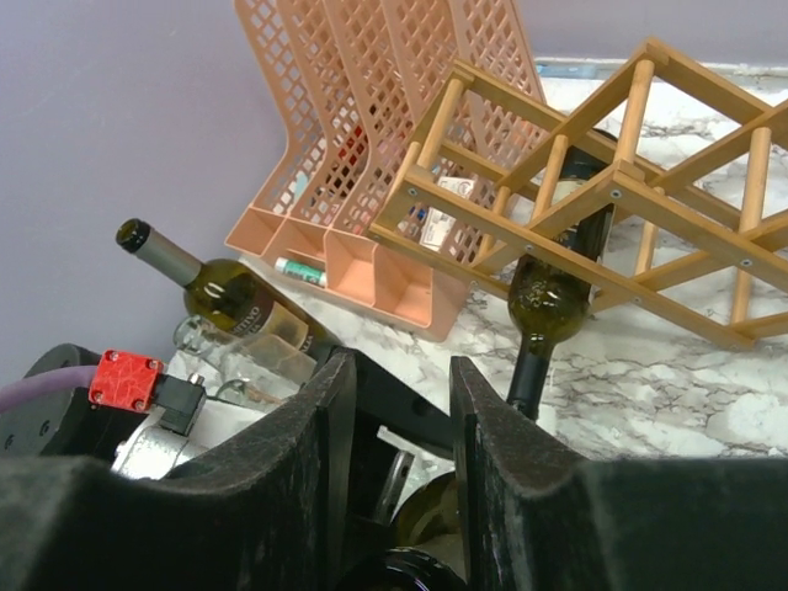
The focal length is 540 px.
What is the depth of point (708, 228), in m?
0.34
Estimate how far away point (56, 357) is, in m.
0.24
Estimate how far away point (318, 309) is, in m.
0.71
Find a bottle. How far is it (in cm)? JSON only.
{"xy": [547, 301], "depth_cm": 46.2}
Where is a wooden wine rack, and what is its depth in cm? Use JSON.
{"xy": [739, 237], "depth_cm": 34.2}
